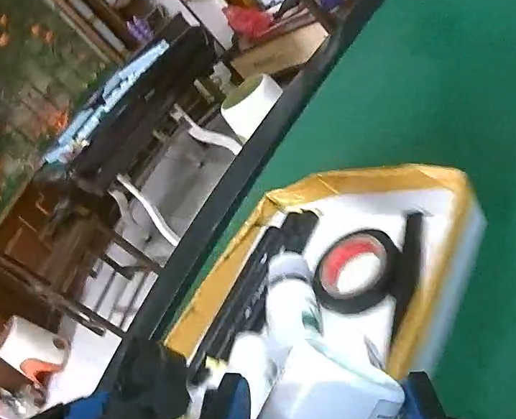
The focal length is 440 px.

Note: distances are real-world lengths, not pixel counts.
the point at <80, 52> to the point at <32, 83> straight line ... 45 centimeters
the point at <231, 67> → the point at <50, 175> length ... 144 centimeters
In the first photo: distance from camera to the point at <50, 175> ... 187 centimeters
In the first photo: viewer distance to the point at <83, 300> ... 248 centimeters
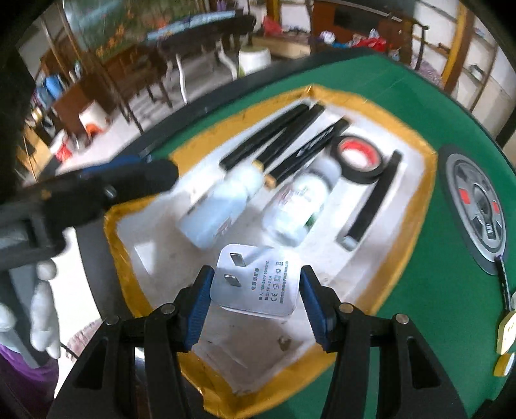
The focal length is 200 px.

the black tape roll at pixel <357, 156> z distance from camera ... 18 centimeters
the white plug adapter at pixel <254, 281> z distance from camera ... 10 centimeters
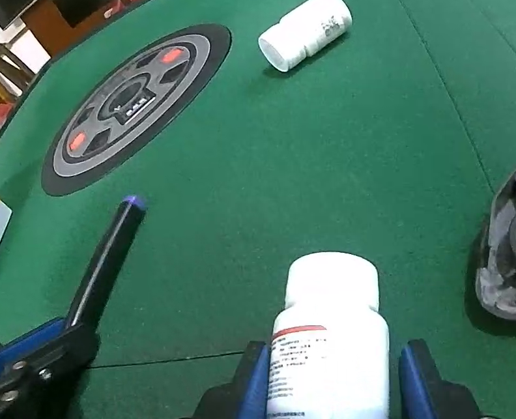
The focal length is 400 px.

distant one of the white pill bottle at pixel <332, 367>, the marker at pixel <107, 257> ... The marker
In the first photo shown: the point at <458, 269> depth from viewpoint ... 22 centimeters
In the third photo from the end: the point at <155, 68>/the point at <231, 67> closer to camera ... The point at <155, 68>
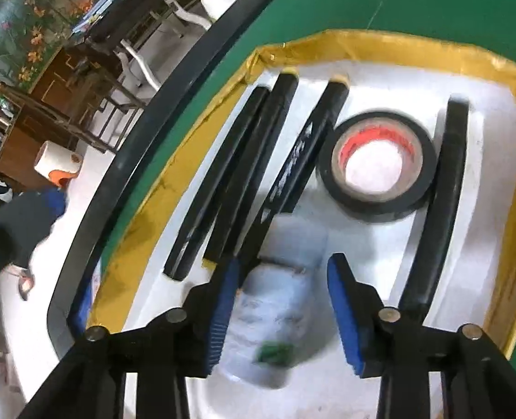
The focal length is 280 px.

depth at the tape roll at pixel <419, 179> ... 11 centimeters
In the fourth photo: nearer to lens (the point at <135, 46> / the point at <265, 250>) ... The point at <265, 250>
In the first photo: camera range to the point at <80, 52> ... 305 centimeters
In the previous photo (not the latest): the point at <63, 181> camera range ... 34 centimeters
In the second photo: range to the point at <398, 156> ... 18 centimeters
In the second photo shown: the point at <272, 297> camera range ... 9 centimeters
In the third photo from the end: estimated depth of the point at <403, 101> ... 26 centimeters
